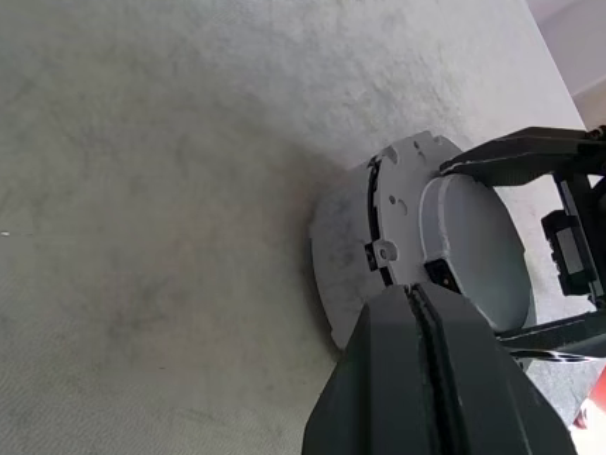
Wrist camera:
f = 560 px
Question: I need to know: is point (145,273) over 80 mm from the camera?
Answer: yes

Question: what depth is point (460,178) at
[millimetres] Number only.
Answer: 191

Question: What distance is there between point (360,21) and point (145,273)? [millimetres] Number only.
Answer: 192

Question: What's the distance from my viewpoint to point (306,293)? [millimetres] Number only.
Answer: 159

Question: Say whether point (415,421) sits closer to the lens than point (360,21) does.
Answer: yes

